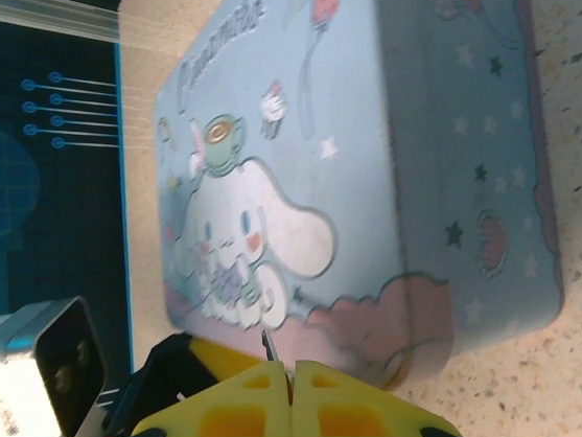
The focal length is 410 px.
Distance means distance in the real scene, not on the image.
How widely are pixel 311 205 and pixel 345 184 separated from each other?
1.4cm

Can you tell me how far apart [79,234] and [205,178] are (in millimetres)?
614

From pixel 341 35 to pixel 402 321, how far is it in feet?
0.219

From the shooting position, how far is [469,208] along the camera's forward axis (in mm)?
99

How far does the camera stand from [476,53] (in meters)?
0.107

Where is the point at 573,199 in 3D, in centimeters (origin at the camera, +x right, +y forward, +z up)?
(8.5, 12.4, 0.6)

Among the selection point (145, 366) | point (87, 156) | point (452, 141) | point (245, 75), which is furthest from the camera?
point (87, 156)

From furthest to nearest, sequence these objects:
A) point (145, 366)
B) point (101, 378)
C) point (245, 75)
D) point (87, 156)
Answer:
point (87, 156) > point (145, 366) > point (101, 378) > point (245, 75)

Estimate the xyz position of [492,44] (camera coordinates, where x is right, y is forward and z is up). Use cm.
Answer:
(5.5, 11.2, 4.7)

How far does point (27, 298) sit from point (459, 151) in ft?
2.372

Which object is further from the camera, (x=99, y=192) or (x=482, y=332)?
(x=99, y=192)

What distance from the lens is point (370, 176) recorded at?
0.301 feet

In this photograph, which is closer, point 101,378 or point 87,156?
point 101,378

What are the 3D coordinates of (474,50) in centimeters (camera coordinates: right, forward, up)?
(4.8, 10.7, 4.3)

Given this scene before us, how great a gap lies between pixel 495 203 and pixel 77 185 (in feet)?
2.362

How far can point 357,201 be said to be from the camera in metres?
0.095

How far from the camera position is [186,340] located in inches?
8.64

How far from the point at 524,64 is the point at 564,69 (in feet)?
0.046

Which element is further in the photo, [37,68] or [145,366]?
[37,68]

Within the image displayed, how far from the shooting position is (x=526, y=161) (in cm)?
11.8

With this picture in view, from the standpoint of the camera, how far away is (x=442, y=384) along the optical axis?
16.2cm

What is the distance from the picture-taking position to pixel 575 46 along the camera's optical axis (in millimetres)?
124

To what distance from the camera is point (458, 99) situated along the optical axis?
0.332 feet
